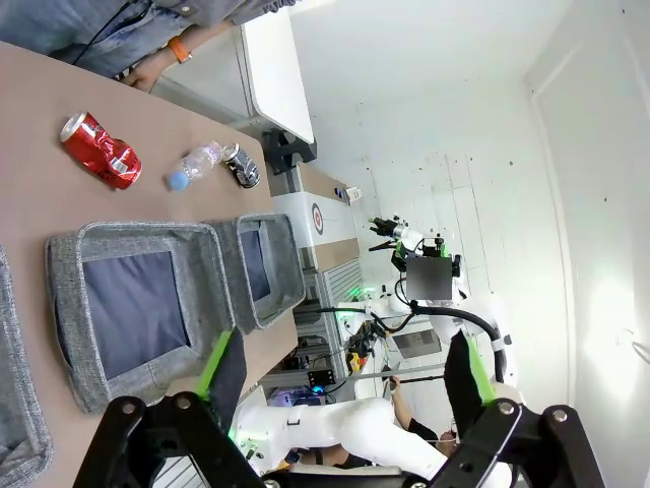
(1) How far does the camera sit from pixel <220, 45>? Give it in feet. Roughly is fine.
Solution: approximately 4 ft
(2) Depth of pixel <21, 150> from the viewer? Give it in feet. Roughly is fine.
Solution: approximately 1 ft
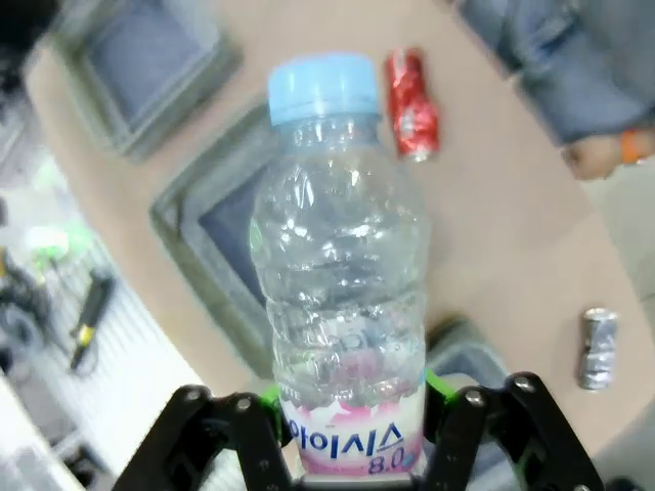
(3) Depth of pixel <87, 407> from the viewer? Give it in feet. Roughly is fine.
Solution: approximately 2 ft
